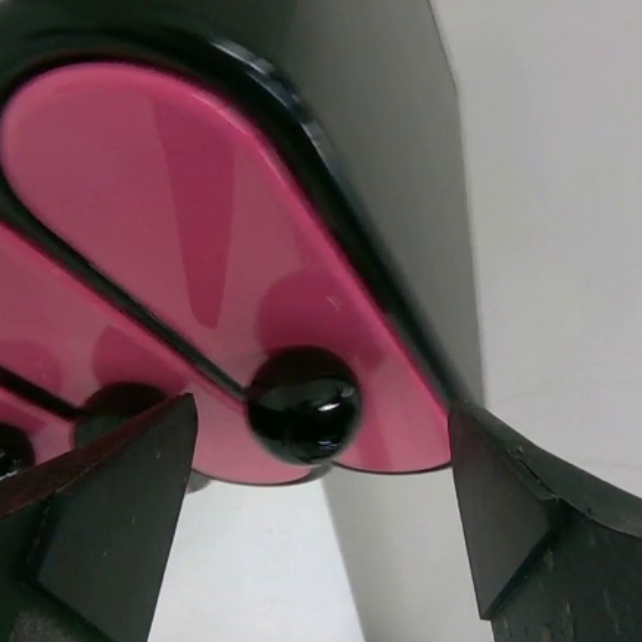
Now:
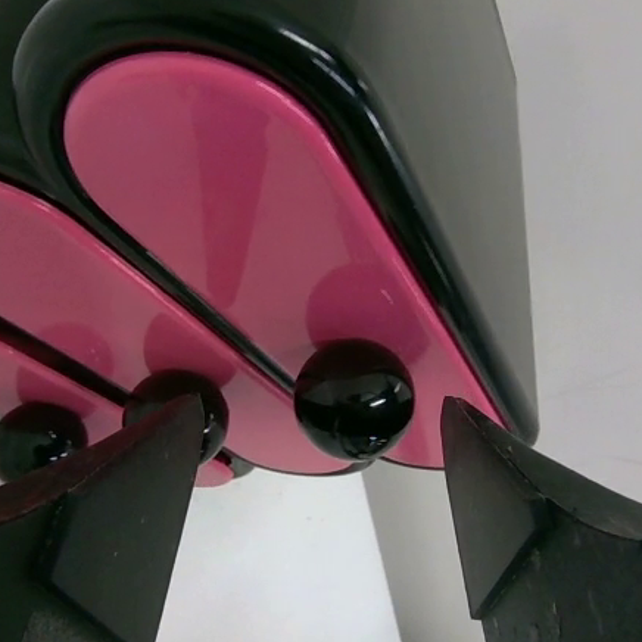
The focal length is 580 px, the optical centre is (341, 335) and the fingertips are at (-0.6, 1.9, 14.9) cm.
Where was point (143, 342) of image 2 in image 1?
[91, 355]
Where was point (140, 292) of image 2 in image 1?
[86, 304]
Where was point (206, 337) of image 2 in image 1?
[156, 349]
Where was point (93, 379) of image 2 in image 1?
[41, 395]
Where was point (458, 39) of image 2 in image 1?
[398, 49]
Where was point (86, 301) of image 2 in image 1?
[29, 314]
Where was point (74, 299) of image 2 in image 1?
[17, 313]
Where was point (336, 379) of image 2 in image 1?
[286, 386]
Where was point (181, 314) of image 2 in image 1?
[129, 326]
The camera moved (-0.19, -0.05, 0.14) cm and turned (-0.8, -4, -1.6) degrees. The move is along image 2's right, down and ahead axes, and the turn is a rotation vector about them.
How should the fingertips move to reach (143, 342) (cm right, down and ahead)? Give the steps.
Match in image 1: (91, 355)
Lens distortion: small
Without the rotation = (91, 355) rotated by (0.8, 4, 1.6) degrees = (137, 340)
Disparity in x = 137 - 143 = -6 px, too small to triangulate
Depth by eye ≈ 15.5 cm
Right of the camera = (x - centre x) * depth / focal length = (143 - 341) * 15.5 / 580 = -5.3 cm
Down from the camera = (y - centre y) * depth / focal length = (342 - 335) * 15.5 / 580 = 0.2 cm
From the fingertips = (right, down, depth) - fingertips = (-5.3, 0.2, 15.5) - (-0.6, 1.9, 14.9) = (-4.7, -1.7, 0.6) cm
If I closed now, would that point be between the fingertips? no
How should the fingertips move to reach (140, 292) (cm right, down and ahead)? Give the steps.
Match in image 1: (86, 304)
Lens distortion: small
Without the rotation = (86, 304) rotated by (0.8, 4, 1.6) degrees = (134, 290)
Disparity in x = 134 - 140 = -6 px, too small to triangulate
Depth by eye ≈ 13.4 cm
Right of the camera = (x - centre x) * depth / focal length = (140 - 341) * 13.4 / 580 = -4.6 cm
Down from the camera = (y - centre y) * depth / focal length = (292 - 335) * 13.4 / 580 = -1.0 cm
From the fingertips = (right, down, depth) - fingertips = (-4.6, -1.0, 13.4) - (-0.6, 1.9, 14.9) = (-4.0, -2.9, -1.5) cm
If I closed now, would that point be between the fingertips? no
